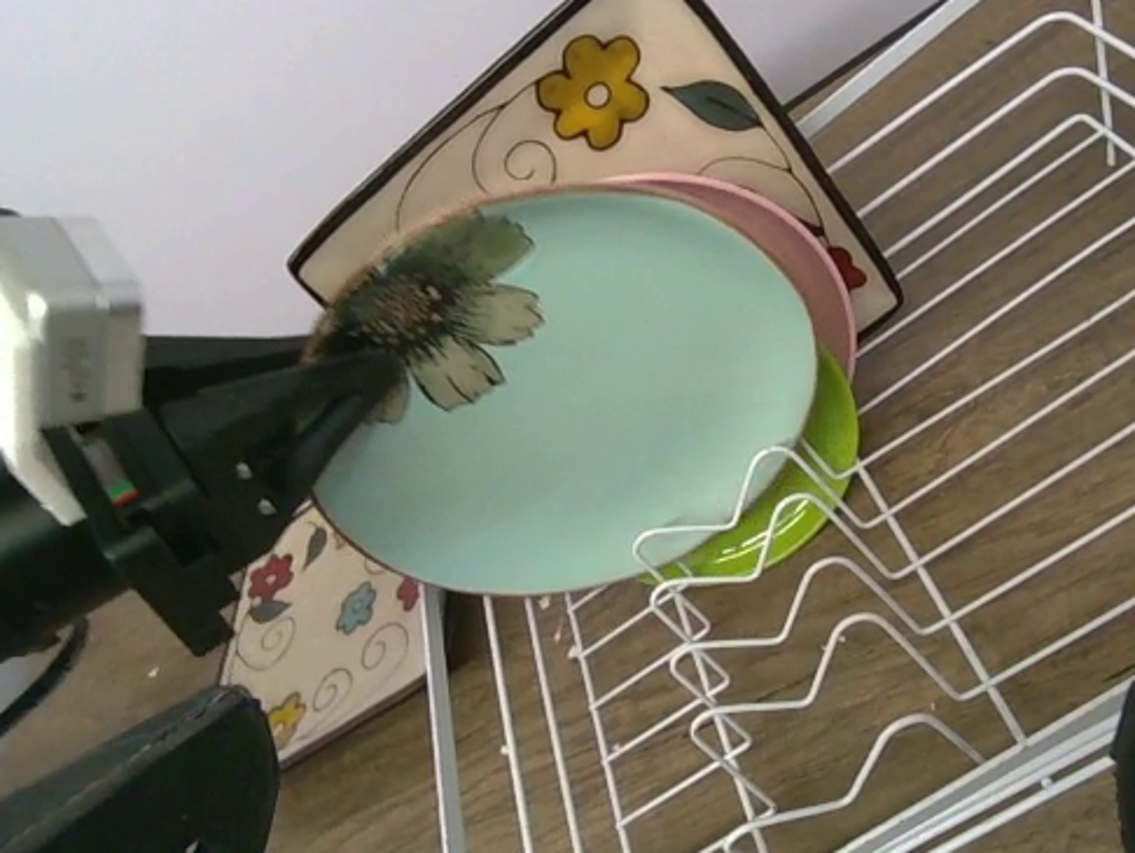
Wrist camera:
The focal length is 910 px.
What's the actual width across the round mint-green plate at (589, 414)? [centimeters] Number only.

16.7

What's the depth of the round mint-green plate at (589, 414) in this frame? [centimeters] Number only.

36.2

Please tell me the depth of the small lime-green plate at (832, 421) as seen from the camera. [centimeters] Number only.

41.2

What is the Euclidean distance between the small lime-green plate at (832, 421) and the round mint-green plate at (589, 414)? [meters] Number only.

0.116

